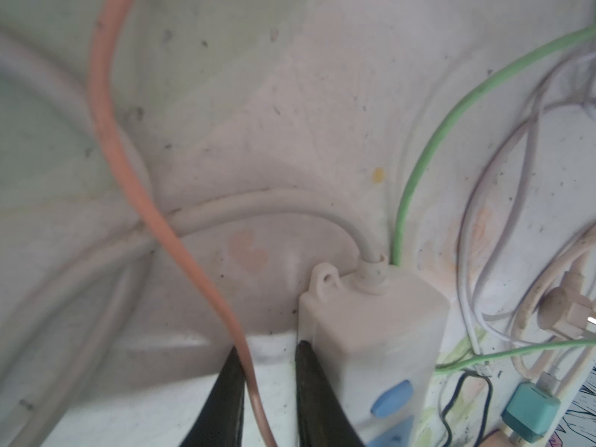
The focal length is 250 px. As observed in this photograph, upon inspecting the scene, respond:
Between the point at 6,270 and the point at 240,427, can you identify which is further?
the point at 240,427

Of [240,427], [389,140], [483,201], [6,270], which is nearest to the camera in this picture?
[6,270]

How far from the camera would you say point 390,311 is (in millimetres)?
91

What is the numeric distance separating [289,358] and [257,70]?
0.104 metres

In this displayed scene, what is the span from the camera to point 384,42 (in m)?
0.085

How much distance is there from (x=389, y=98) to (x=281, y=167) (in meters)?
0.048

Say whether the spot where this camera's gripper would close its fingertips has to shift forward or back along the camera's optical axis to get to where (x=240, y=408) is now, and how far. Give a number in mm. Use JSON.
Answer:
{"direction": "back", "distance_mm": 18}

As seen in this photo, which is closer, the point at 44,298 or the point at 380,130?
the point at 44,298

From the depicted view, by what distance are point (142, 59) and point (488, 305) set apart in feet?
0.783

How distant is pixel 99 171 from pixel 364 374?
94 millimetres

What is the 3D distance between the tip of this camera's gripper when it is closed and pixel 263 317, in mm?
15

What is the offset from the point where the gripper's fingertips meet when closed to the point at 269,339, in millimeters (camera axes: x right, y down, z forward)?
(-1, -5, 6)

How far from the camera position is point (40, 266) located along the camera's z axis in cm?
5.6

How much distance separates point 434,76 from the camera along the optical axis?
0.333 ft

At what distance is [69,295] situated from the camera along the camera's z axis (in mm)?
59

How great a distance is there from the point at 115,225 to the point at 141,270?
1.4 cm

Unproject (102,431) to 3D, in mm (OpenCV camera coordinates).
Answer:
(-64, 64, 78)

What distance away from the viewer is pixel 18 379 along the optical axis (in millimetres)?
61

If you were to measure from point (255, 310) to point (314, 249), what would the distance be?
31 mm

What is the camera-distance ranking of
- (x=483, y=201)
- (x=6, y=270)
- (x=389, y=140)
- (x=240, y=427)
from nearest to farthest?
(x=6, y=270), (x=240, y=427), (x=389, y=140), (x=483, y=201)

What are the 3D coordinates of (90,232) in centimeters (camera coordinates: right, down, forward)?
(-5.3, 0.2, 5.9)

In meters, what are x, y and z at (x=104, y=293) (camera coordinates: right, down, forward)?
(-0.054, 0.018, 0.065)

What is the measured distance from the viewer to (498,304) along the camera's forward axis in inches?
8.03

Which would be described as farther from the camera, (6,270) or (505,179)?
(505,179)

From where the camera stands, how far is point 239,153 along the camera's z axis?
0.072 m

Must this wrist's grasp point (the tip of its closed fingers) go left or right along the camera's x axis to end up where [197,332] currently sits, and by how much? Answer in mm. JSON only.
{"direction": "left", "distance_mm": 24}

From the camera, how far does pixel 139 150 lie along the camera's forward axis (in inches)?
2.32
